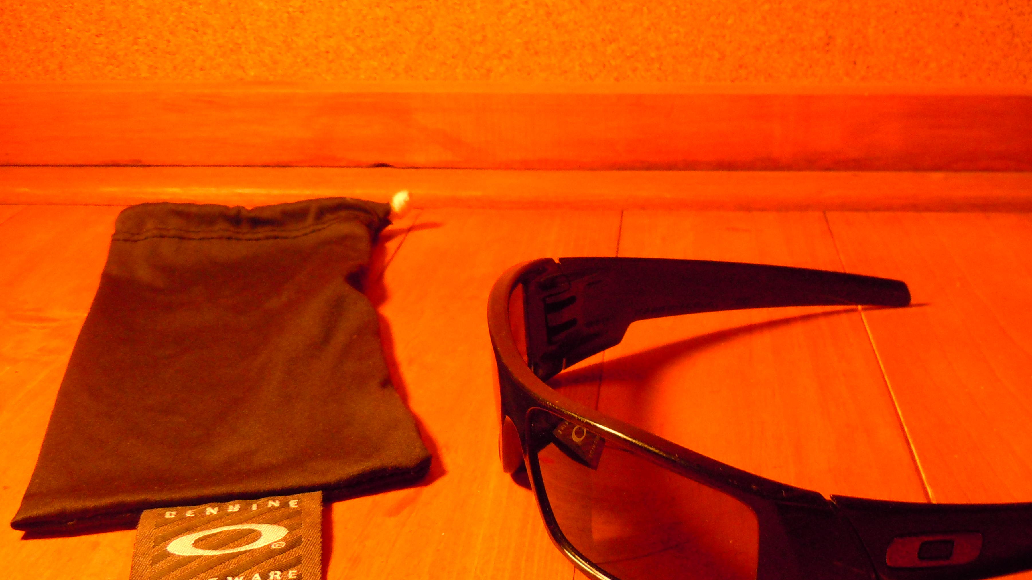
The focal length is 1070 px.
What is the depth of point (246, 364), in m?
0.323
